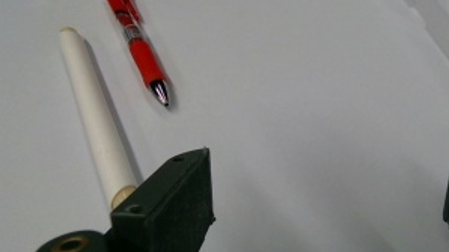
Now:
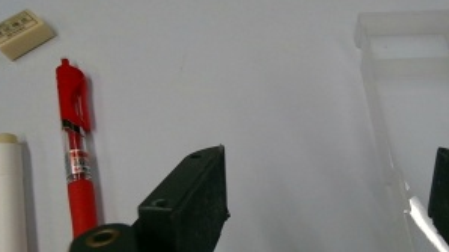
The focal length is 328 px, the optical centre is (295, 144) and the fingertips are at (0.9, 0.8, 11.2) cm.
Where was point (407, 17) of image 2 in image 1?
out of view
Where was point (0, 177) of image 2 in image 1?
[70, 50]
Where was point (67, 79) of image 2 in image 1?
out of view
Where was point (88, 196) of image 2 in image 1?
[148, 51]
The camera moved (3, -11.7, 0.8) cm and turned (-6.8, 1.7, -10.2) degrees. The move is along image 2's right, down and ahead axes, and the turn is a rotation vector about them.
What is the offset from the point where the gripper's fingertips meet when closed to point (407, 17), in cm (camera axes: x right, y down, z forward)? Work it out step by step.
Match in image 1: out of view, so can't triangulate
Estimated depth: about 23.3 cm
Right of the camera = (x - centre x) * depth / focal length = (407 - 295) * 23.3 / 328 = 8.0 cm
Down from the camera = (y - centre y) * depth / focal length = (17 - 144) * 23.3 / 328 = -9.0 cm
From the fingertips = (right, down, depth) - fingertips = (8.0, -9.0, 23.3) - (0.9, 0.8, 11.2) = (7.1, -9.8, 12.1) cm
Between the fingers? no
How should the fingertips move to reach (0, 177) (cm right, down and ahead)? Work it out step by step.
Match in image 1: (70, 50)
Lens distortion: small
With the camera's turn undone = (70, 50) rotated by (6.8, -1.7, 10.2) degrees = (69, -39)
Disparity in y = -39 - 177 = -216 px
Pixels from centre = -39 - 144 = -183 px
Depth = (focal length * move down - pixels from centre * move ahead) / disparity = (328 * (-11.7) - (-183) * 0.8) / (-216) = (-3837.6 - (-146.4)) / (-216) = -3691.2 / (-216) = 17.1 cm
Right of the camera = (x - centre x) * depth / focal length = (0 - 295) * 17.1 / 328 = -15.4 cm
Down from the camera = (y - centre y) * depth / focal length = (177 - 144) * 17.1 / 328 = 1.7 cm
From the fingertips = (right, down, depth) - fingertips = (-15.4, 1.7, 17.1) - (0.9, 0.8, 11.2) = (-16.3, 0.9, 5.9) cm
Between the fingers? no
